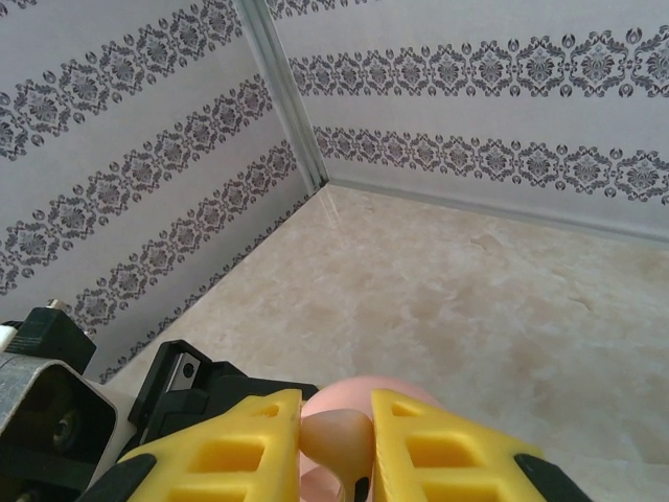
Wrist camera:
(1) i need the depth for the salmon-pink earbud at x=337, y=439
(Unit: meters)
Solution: Around 0.078 meters.
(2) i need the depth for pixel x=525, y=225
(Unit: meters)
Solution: Around 0.584 meters.
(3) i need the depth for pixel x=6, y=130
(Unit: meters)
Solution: Around 0.506 meters.
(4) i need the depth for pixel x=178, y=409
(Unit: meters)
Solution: Around 0.143 meters.
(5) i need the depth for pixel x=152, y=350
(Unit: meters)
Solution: Around 0.630 meters.
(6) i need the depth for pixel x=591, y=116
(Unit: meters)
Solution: Around 0.479 meters.
